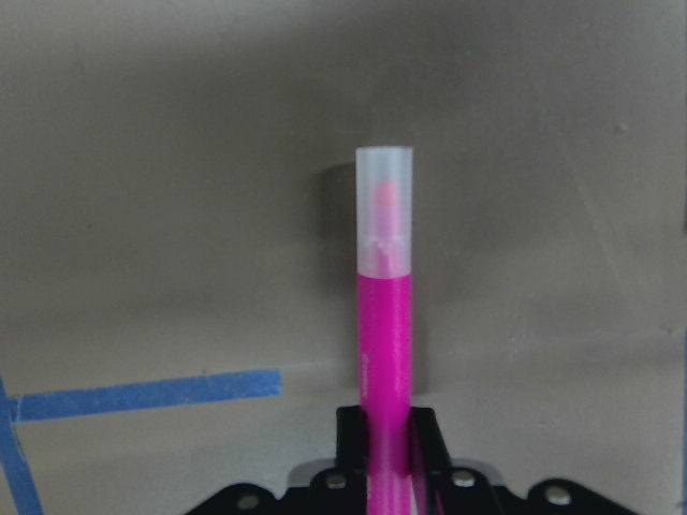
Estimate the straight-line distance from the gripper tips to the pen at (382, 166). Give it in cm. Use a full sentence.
The pen at (382, 166) lies roughly 9 cm from the fingertips.
